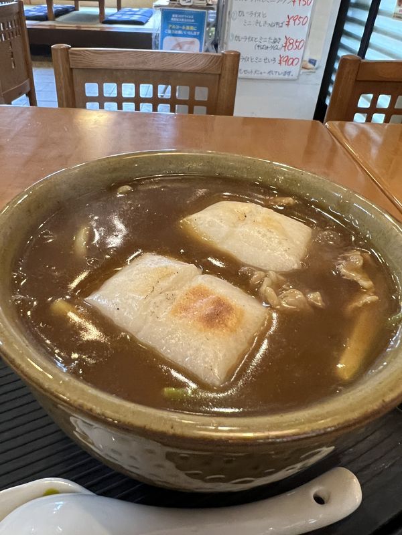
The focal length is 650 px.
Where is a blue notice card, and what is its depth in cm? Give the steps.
Pixel: (183, 29)
Edge pixels: (160, 34), (205, 25)
Size in the image = sqrt((205 - 160)^2 + (34 - 25)^2) = 46 px
True size: about 16.5 cm
Distance from the camera = focal length * true size / size in the image = 650 * 16.5 / 46 = 233.2 cm
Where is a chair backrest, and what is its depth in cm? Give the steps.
Pixel: (145, 79)
Edge pixels: (54, 74), (235, 85)
Size in the image = sqrt((235 - 54)^2 + (85 - 74)^2) = 181 px
True size: about 38.5 cm
Distance from the camera = focal length * true size / size in the image = 650 * 38.5 / 181 = 138.3 cm
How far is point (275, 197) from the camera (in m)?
0.931
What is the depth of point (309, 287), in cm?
81.8
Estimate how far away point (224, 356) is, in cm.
73.8
